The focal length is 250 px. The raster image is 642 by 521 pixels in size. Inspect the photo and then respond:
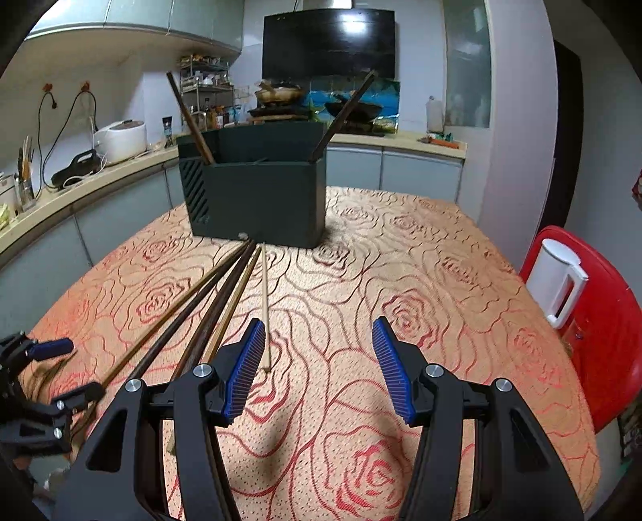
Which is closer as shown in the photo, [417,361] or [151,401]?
[151,401]

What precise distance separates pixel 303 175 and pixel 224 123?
4.814 ft

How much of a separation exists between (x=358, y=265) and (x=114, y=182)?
31.47 inches

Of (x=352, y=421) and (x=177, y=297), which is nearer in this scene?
(x=352, y=421)

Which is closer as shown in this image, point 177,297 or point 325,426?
point 325,426

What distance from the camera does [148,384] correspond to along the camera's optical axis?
5.66 inches

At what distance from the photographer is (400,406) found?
0.071 metres

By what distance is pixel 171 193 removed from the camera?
33.47 inches

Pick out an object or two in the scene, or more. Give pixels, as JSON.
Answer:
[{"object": "kitchen counter", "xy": [80, 188]}]

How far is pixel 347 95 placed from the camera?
52.21 inches

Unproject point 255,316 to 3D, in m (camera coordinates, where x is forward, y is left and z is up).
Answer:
(0.219, 0.058, -0.049)

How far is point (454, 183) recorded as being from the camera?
0.981m

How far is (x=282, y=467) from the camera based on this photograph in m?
0.108

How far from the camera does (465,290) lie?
9.83 inches

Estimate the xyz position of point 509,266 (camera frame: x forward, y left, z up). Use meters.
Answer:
(0.294, -0.290, -0.005)

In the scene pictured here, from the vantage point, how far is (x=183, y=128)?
3.931 ft

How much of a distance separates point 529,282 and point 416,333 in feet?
1.882

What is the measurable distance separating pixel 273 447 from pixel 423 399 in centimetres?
10.9
